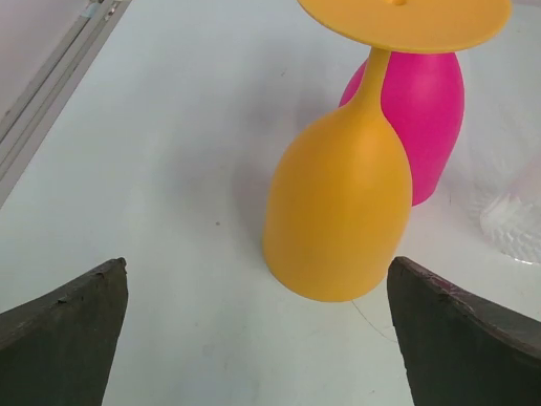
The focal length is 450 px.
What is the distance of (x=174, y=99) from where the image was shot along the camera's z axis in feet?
1.197

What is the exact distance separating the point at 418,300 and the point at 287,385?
13.5cm

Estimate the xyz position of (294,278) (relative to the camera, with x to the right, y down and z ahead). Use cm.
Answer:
(1.3, 4.3, 25.7)

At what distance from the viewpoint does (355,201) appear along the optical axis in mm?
210

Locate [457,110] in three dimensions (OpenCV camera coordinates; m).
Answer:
(0.111, -0.055, 0.271)

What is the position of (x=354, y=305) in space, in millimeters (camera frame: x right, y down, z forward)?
(49, 60, 263)

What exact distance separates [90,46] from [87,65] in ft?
0.157

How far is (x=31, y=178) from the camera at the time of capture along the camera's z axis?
0.307m

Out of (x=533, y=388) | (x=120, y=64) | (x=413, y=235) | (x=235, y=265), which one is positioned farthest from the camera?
(x=120, y=64)

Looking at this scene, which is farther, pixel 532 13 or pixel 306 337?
pixel 532 13

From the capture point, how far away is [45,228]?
0.284m

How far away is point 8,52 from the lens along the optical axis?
399mm

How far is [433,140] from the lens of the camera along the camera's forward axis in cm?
27.1

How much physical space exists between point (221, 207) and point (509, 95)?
0.271m

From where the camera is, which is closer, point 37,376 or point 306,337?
point 37,376

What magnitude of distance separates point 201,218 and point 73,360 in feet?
0.628

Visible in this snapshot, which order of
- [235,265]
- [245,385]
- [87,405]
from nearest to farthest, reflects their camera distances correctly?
[87,405], [245,385], [235,265]

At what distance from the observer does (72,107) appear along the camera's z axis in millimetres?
353

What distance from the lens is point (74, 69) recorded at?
428mm

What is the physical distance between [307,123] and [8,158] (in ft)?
0.782

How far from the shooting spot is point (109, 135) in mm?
337

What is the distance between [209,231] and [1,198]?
15.3 centimetres

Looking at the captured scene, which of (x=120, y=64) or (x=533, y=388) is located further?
(x=120, y=64)
